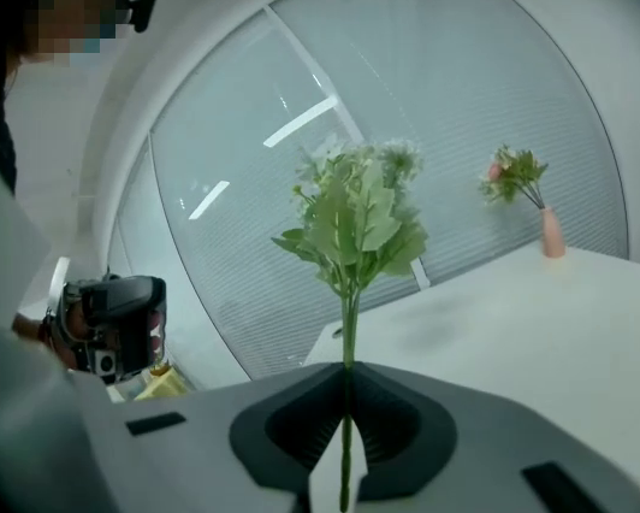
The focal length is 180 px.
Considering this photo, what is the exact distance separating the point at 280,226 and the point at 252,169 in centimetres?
26.6

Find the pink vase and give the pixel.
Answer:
[547,235]

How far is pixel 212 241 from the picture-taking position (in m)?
0.82

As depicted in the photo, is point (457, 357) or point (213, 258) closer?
point (457, 357)

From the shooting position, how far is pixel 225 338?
0.93m

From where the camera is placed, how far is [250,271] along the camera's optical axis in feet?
2.54

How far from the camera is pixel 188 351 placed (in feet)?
3.82

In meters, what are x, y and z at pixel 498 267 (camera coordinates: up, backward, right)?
(-0.023, -0.378, 0.510)

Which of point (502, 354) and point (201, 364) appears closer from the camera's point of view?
point (502, 354)

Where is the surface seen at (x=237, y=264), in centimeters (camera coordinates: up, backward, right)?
(-3.1, -79.3, -37.0)

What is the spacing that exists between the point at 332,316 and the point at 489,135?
2.748 ft

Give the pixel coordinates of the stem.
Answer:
(347, 365)

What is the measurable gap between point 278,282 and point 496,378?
2.368 ft

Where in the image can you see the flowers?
(354, 214)

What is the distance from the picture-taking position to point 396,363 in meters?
0.31

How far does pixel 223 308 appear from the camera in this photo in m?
0.89

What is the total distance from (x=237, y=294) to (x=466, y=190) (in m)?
0.99

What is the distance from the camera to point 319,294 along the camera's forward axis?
0.69 metres

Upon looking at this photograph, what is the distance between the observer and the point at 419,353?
0.30 meters

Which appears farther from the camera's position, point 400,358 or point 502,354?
point 400,358
